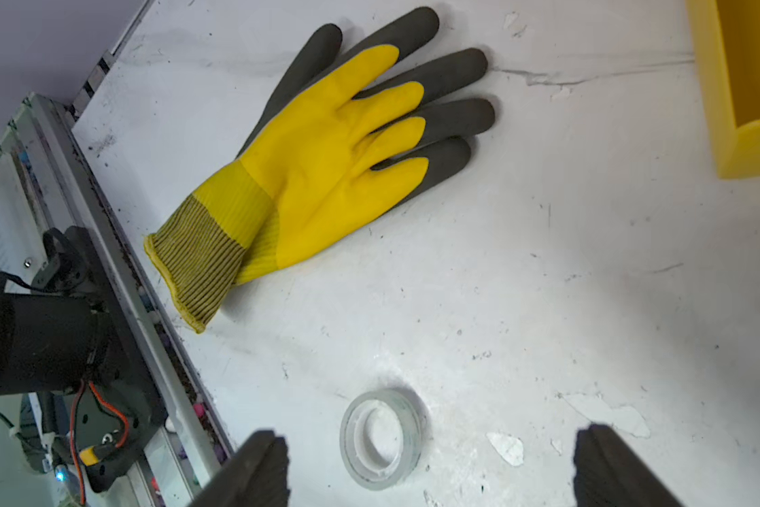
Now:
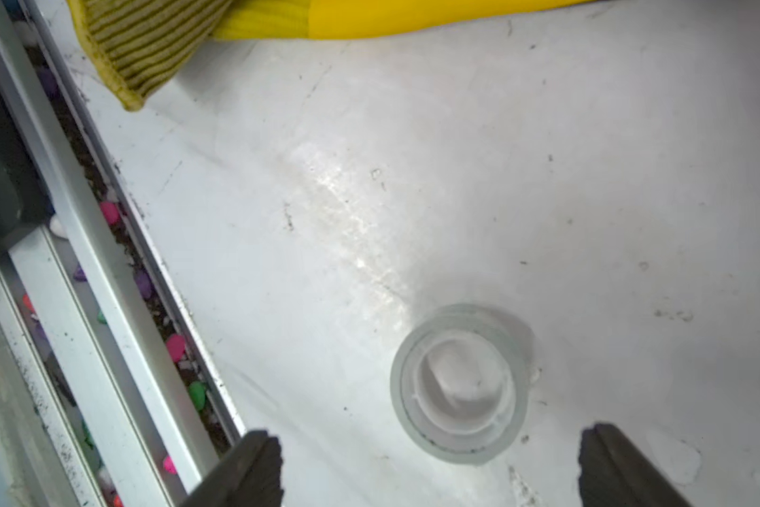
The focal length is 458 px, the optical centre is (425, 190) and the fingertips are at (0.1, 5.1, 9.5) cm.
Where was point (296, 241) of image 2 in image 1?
[290, 383]
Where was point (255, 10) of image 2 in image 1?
[253, 264]
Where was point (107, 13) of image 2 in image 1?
[185, 288]
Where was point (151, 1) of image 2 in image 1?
[203, 275]
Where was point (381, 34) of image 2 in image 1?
[312, 255]
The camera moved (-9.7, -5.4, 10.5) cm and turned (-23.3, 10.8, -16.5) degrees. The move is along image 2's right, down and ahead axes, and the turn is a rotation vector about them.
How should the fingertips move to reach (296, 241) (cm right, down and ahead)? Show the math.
In image 1: (290, 383)
Lens distortion: small
With the camera's turn undone = (290, 383) rotated by (23.3, -10.8, 16.5) degrees = (178, 137)
Disparity in x = 178 - 296 = -118 px
Pixels from centre = 178 - 425 = -247 px
Depth = (focal length * move right - pixels from centre * move ahead) / disparity = (458 * (-9.7) - (-247) * 10.5) / (-118) = (-4442.6 - (-2593.5)) / (-118) = -1849.1 / (-118) = 15.7 cm
Right of the camera = (x - centre x) * depth / focal length = (296 - 425) * 15.7 / 458 = -4.4 cm
Down from the camera = (y - centre y) * depth / focal length = (241 - 190) * 15.7 / 458 = 1.7 cm
From the fingertips = (right, down, depth) - fingertips = (-4.4, 1.7, 15.7) - (0.1, 5.1, 9.5) = (-4.5, -3.4, 6.2) cm
Between the fingers? no
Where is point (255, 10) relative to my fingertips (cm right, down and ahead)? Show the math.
In image 1: (253, 264)
Lens distortion: small
With the camera's turn undone = (253, 264) rotated by (23.3, -10.8, 16.5) degrees = (148, 0)
Disparity in x = 148 - 255 = -107 px
Pixels from centre = 148 - 425 = -277 px
Depth = (focal length * move right - pixels from centre * move ahead) / disparity = (458 * (-9.7) - (-277) * 10.5) / (-107) = (-4442.6 - (-2908.5)) / (-107) = -1534.1 / (-107) = 14.3 cm
Right of the camera ≈ -5.3 cm
Down from the camera ≈ -5.2 cm
From the fingertips = (right, down, depth) - fingertips = (-5.3, -5.2, 14.3) - (0.1, 5.1, 9.5) = (-5.4, -10.3, 4.8) cm
Between the fingers? no
